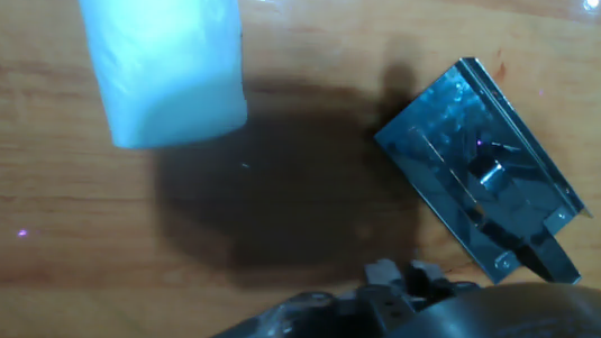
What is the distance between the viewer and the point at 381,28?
1.290 feet

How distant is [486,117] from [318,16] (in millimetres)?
160

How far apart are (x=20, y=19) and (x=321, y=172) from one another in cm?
25.1

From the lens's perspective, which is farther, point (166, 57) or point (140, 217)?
point (140, 217)

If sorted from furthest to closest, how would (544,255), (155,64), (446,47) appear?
(544,255)
(446,47)
(155,64)

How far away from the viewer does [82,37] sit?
379 millimetres

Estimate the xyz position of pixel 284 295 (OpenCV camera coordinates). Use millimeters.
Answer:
(-14, 114, 458)

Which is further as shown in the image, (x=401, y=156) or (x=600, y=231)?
(x=600, y=231)

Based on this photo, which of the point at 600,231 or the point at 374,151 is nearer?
the point at 374,151

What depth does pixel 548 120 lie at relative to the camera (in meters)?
0.427

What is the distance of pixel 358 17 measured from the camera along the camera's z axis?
38.9cm

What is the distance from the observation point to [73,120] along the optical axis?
39.6 cm

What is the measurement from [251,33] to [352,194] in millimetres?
157

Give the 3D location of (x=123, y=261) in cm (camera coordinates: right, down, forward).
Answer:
(-14.9, 7.8, 43.5)

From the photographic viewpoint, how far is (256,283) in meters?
0.451

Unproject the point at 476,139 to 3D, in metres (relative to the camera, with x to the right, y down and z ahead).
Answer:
(0.146, -0.024, 0.417)

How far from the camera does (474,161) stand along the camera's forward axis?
42.2 cm

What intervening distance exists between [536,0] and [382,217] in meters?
0.214

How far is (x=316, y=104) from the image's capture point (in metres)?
0.407

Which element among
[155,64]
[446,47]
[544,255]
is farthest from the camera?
[544,255]

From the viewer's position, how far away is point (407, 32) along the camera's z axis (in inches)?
15.55

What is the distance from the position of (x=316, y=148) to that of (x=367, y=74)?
7.3 centimetres

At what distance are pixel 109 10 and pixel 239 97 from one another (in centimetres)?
9.6
